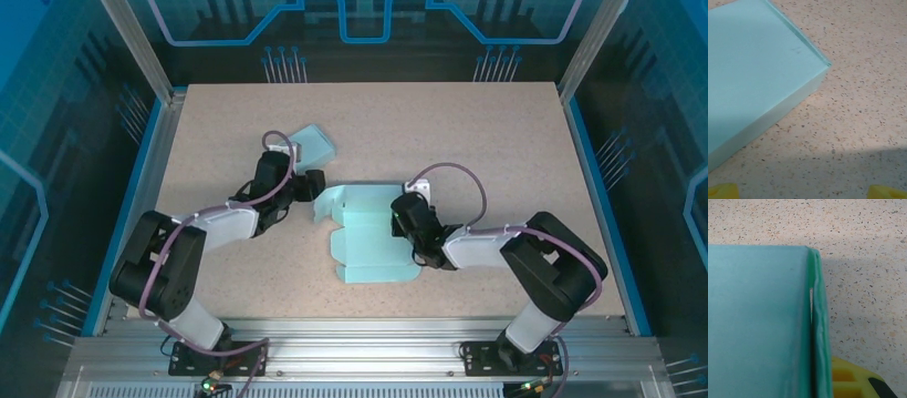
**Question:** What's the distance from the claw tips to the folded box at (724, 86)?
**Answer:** It's 96 millimetres.

